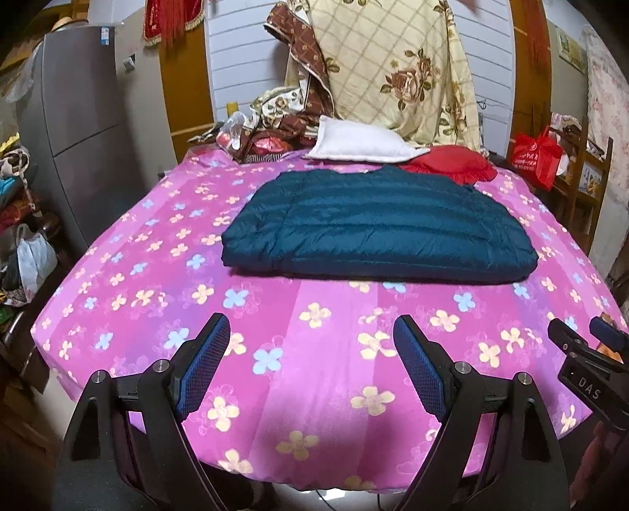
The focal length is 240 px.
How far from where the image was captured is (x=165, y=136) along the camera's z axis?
122.2cm

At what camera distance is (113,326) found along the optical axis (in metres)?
0.291

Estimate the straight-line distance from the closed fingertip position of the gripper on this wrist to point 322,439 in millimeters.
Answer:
157

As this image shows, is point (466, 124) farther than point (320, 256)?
Yes

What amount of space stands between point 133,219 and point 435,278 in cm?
77.8

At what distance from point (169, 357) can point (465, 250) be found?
0.450m

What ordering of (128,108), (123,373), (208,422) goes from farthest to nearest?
(128,108), (123,373), (208,422)

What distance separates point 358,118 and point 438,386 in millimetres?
1212

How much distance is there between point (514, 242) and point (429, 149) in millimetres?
526

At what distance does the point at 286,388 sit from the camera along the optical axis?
23.8 centimetres

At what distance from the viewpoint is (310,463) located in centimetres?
17.0

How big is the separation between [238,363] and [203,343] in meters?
0.206

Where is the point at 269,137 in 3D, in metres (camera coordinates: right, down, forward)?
(-0.181, -0.514, 0.939)

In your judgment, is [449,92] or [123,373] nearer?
[123,373]

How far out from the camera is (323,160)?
81.2 centimetres

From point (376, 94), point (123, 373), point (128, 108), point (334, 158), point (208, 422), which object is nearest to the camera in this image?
point (208, 422)

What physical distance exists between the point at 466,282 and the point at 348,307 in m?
0.209

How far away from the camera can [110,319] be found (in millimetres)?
301

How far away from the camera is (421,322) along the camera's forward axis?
11.56 inches

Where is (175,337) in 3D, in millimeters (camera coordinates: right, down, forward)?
(-190, 112, 286)

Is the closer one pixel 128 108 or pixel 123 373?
pixel 123 373

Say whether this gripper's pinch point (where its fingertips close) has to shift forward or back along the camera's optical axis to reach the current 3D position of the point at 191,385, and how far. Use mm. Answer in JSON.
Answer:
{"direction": "back", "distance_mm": 64}

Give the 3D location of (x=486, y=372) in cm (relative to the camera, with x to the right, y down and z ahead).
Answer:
(22.0, 14.5, 21.9)

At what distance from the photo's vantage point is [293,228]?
35.4 cm

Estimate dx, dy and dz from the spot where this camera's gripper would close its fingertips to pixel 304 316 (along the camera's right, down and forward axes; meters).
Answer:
(-0.009, 0.044, 0.185)

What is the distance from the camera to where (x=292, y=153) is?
928 millimetres

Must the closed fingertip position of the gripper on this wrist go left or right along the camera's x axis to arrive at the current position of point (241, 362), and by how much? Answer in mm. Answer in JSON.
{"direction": "left", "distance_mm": 83}
